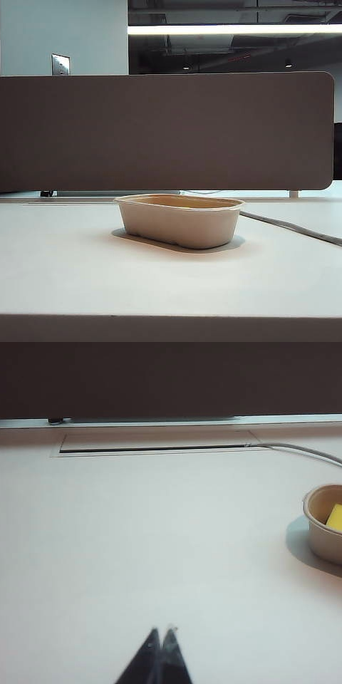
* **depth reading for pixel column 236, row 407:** 67.0 centimetres
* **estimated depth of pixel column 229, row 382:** 63.8 centimetres
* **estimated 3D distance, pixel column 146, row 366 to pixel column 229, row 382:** 16.3 centimetres
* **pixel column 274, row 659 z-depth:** 23.8 centimetres
